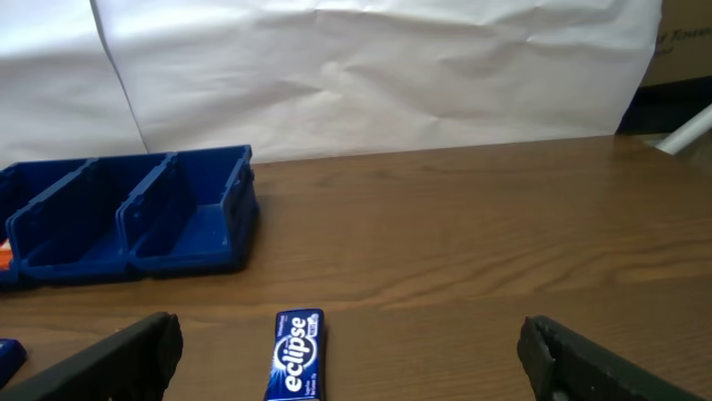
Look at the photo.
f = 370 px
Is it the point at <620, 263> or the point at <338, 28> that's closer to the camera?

the point at <620, 263>

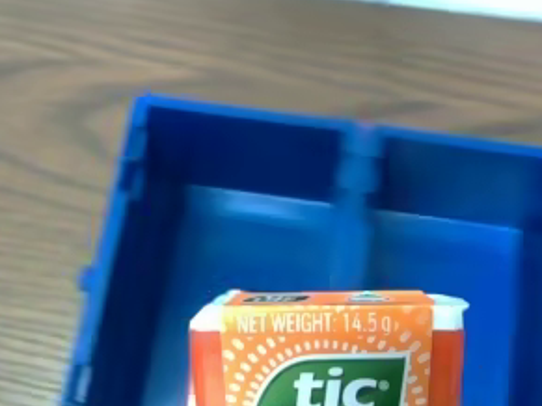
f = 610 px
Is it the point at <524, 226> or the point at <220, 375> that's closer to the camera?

the point at <220, 375>

